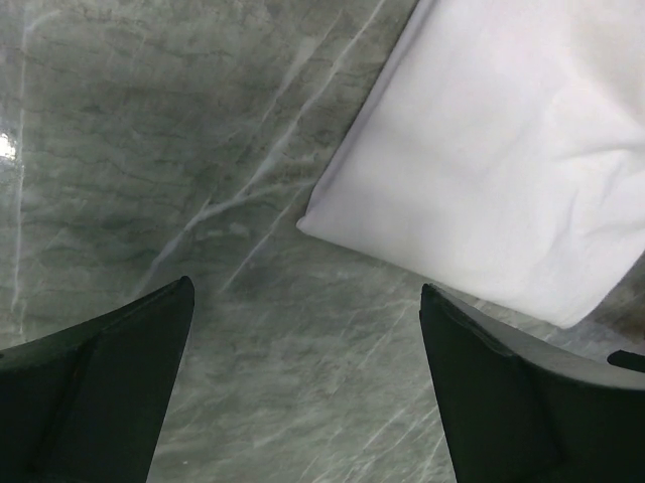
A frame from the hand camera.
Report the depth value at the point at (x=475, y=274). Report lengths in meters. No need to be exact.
Somewhere near 0.21 meters.
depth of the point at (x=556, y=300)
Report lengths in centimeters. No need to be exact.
25 centimeters, roughly.
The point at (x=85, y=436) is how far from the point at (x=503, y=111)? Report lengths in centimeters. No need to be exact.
It's about 19 centimeters.
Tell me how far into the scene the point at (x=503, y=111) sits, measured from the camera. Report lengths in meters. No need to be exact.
Estimated at 0.18 meters.
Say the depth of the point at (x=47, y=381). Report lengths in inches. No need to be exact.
Roughly 3 inches from the viewpoint.
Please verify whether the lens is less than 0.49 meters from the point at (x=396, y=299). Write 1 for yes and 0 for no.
1
